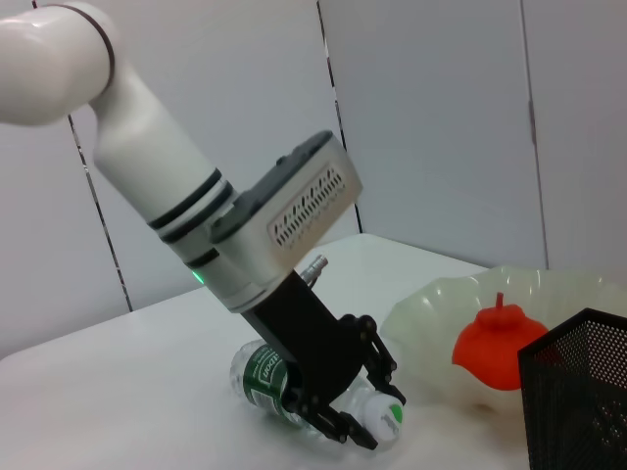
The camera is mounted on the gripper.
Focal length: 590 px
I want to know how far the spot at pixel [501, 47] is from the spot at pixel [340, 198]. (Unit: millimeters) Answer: 375mm
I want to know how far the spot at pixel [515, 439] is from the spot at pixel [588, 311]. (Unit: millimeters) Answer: 125mm
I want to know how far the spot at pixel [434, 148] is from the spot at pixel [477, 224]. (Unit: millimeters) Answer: 118mm
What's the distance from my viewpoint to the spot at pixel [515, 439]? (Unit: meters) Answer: 0.448m
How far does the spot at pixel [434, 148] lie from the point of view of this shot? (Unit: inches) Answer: 31.6in
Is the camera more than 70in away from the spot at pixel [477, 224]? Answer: nope
